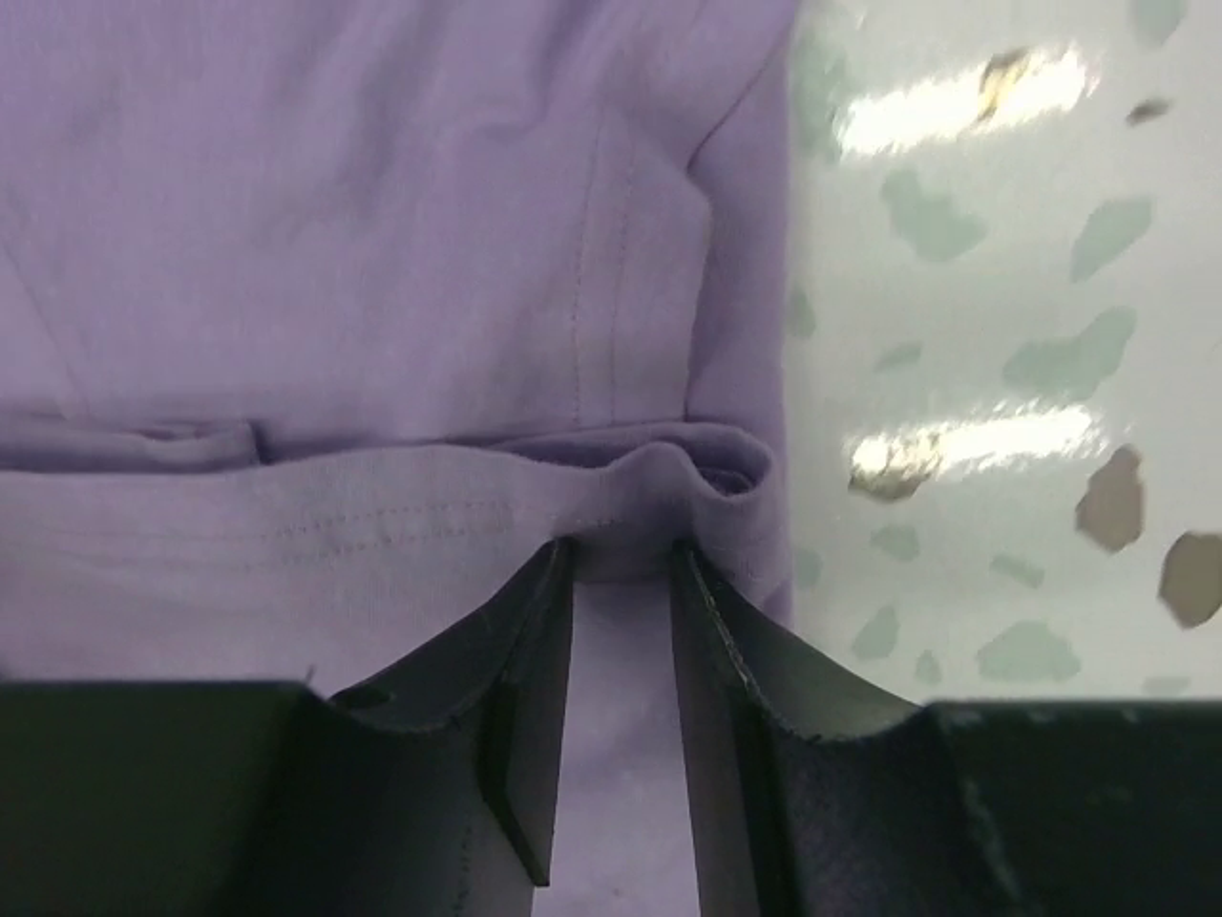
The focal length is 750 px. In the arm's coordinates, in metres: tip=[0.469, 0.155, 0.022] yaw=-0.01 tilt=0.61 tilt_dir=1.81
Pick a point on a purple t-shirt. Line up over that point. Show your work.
Purple t-shirt: pixel (392, 295)
Spot straight below the gripper: (619, 560)
Error right in the image: about -0.044 m
Error up in the image: about 0.051 m
Image right, in the arm's axes = (cos(yaw), sin(yaw)) = (cos(-0.01), sin(-0.01)) = (1.000, -0.010)
Image up, in the arm's axes = (-sin(yaw), cos(yaw)) = (0.010, 1.000)
Move = error right * image right + error up * image up = -0.044 * (1.000, -0.010) + 0.051 * (0.010, 1.000) = (-0.043, 0.051) m
Target = tip + move = (0.469, 0.155) + (-0.043, 0.051) = (0.426, 0.206) m
Length of the move = sqrt((-0.043)^2 + 0.051^2) = 0.067 m
Lined up already (within 0.02 m)? 0.067 >= 0.02, so no
